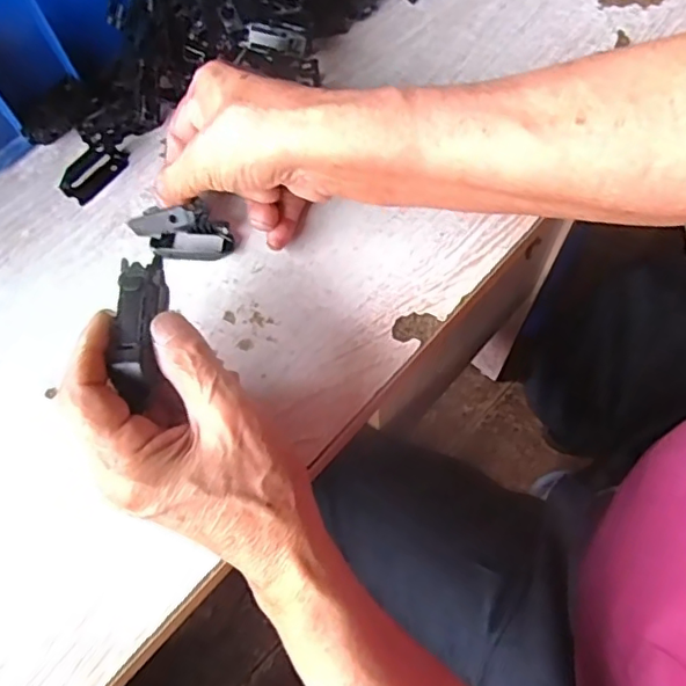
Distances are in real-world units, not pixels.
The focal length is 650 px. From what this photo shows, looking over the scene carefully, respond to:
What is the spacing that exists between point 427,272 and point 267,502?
6.88 inches

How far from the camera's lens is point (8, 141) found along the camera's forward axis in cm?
42.3

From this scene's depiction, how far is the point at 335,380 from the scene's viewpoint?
1.175 feet

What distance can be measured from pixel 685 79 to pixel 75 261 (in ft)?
1.10

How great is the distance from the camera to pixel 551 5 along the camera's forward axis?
457mm

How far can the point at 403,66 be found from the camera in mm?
444

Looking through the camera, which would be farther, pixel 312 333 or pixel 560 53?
pixel 560 53

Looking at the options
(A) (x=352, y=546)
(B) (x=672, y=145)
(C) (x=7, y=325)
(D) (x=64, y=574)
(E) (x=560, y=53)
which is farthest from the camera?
(A) (x=352, y=546)

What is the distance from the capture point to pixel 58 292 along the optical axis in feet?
1.28

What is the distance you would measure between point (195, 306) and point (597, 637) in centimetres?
30.1

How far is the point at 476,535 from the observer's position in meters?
0.51

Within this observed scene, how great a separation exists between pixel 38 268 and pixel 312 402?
7.57 inches

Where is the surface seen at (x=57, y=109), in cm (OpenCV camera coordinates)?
(-18.8, -15.3, 42.6)

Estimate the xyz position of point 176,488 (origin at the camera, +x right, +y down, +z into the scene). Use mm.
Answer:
(-68, 60, 267)

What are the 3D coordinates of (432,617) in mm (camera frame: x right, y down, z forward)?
(69, 209, 495)

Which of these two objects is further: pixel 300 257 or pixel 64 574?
pixel 300 257

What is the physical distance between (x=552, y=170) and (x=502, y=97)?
4.0 cm

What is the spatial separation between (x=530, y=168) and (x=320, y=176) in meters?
0.10

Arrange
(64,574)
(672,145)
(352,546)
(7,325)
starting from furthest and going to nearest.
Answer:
(352,546) → (7,325) → (64,574) → (672,145)

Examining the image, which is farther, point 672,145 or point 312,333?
point 312,333

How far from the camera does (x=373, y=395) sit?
1.170ft

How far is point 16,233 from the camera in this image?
40.7cm

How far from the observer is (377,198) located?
1.101ft
